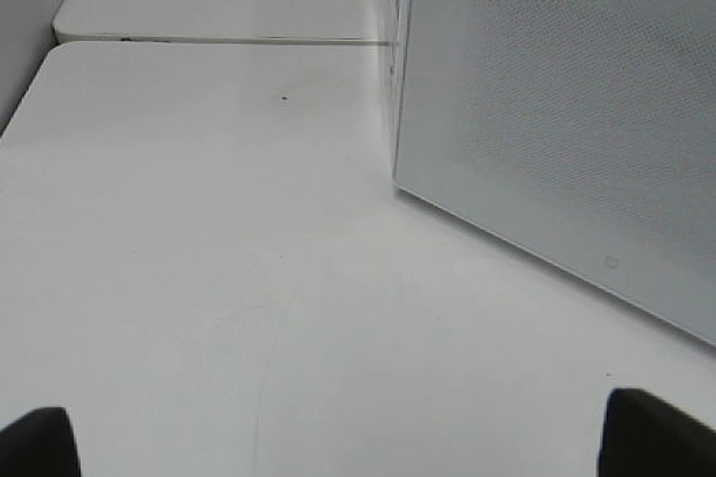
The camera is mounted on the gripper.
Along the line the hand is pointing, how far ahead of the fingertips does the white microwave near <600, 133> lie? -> Roughly 29.5 centimetres.
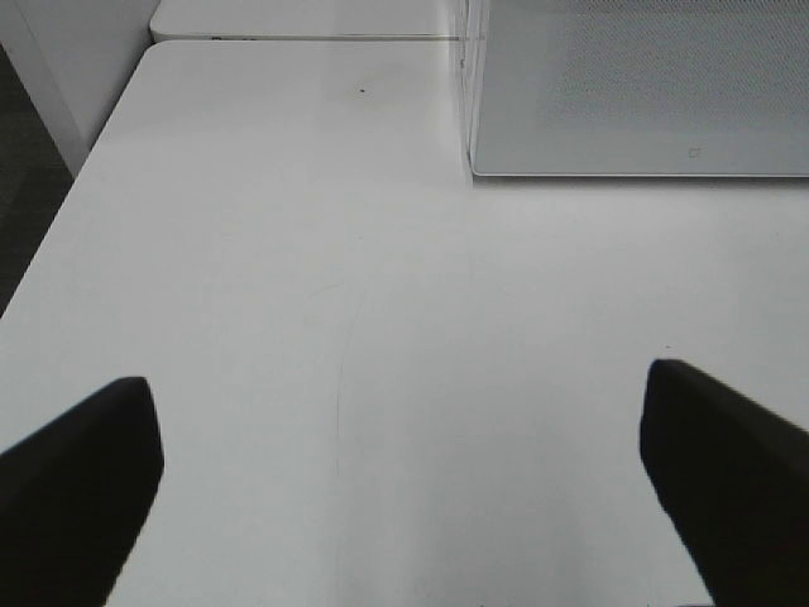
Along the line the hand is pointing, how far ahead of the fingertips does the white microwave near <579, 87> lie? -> Roughly 37.5 centimetres.
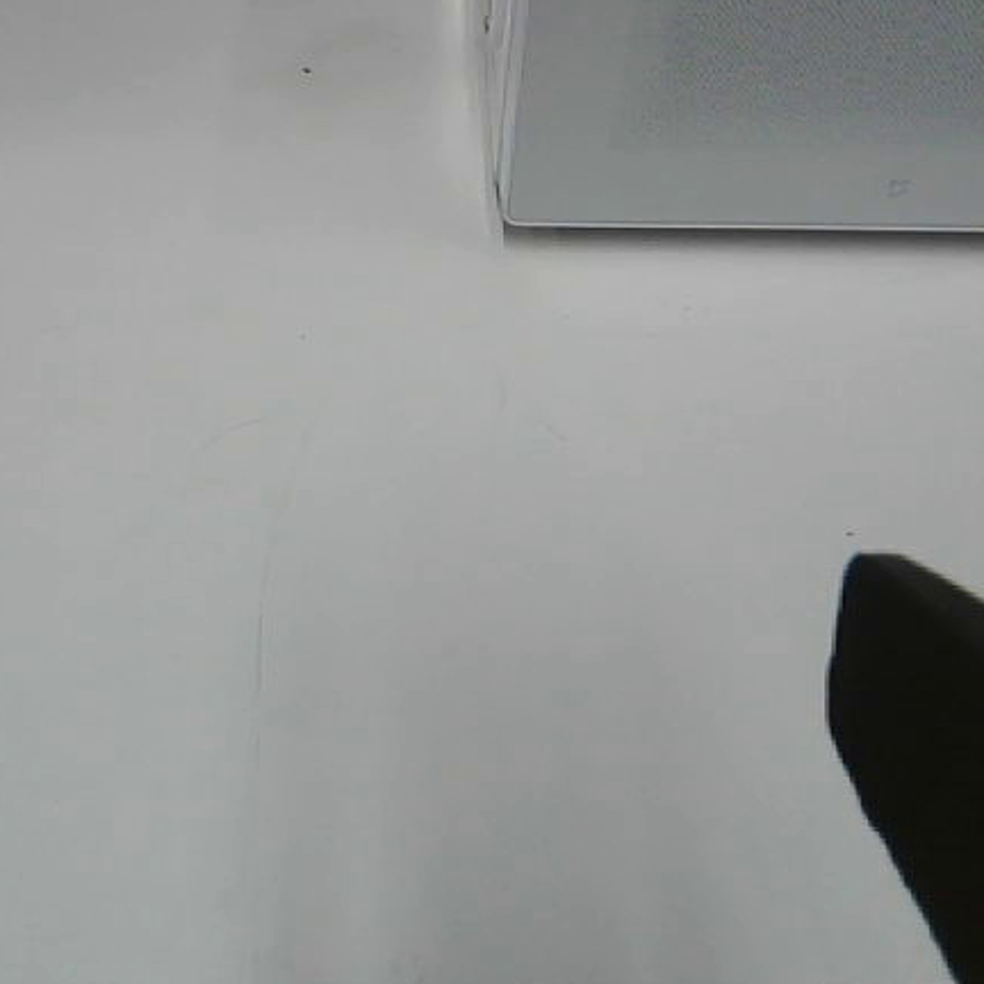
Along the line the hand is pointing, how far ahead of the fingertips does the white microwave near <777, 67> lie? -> Roughly 38.4 centimetres.
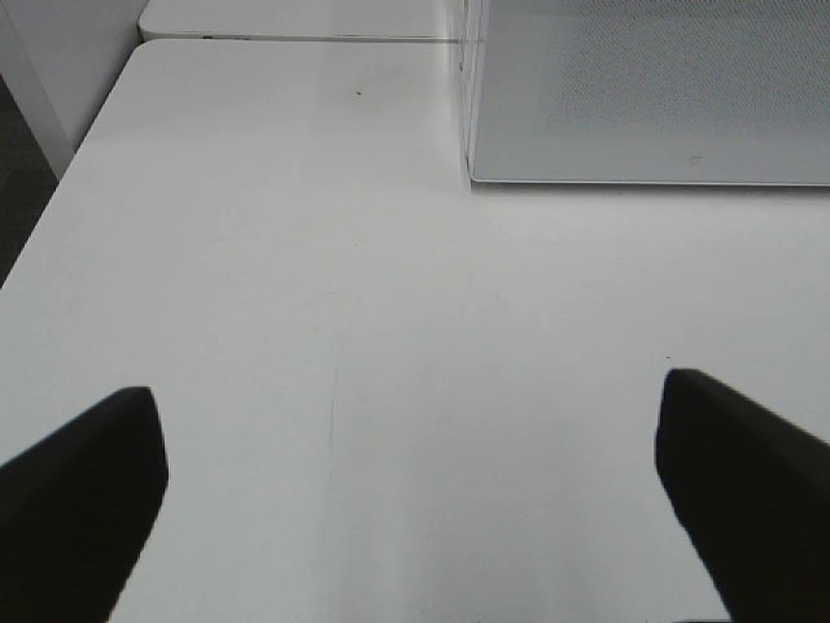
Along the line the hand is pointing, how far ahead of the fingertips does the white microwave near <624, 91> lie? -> Roughly 38.4 centimetres.
